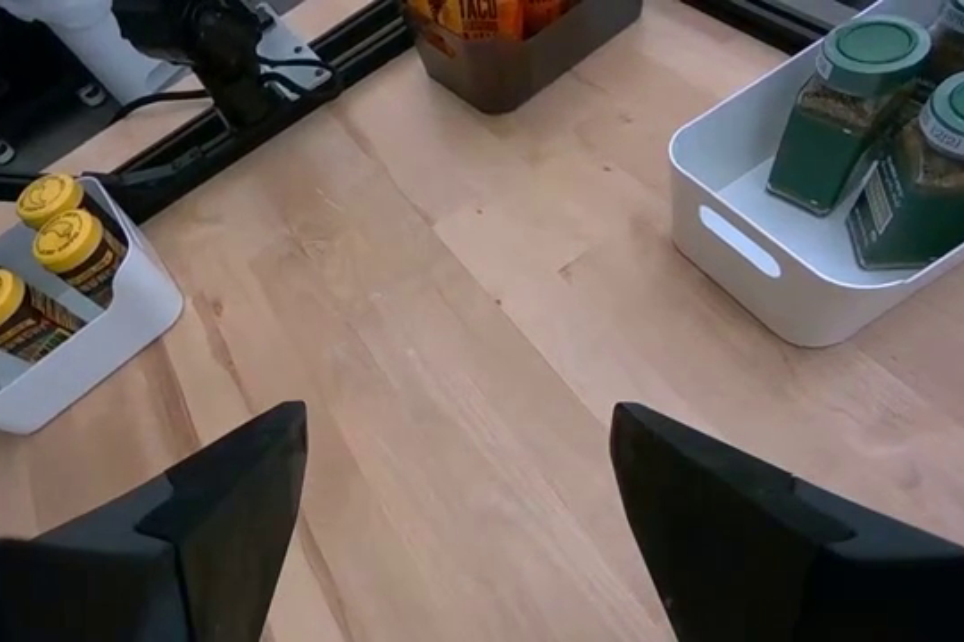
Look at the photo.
From the wrist camera's point of view, how high or low is the lid located at (x=875, y=50) relative to the gripper's aim? Use a full sentence.
=> The vertical component of the lid located at (x=875, y=50)'s offset from the gripper axis, in the wrist image, is 8.3 cm up.
What's the depth of the yellow-lidded spice jar located at (x=6, y=312) in this frame? Use a full sentence.
=> The photo places the yellow-lidded spice jar located at (x=6, y=312) at a depth of 39.8 cm.
how far ahead along the gripper direction is the lid located at (x=875, y=50)
Use a full sentence.
=> The approach-axis offset between the TCP and the lid located at (x=875, y=50) is 22.2 cm.
How far do I shift left or right to line up with the lid located at (x=875, y=50)? Use a full sentence.
=> The left-right offset of the lid located at (x=875, y=50) with respect to the end effector is 22.6 cm to the right.
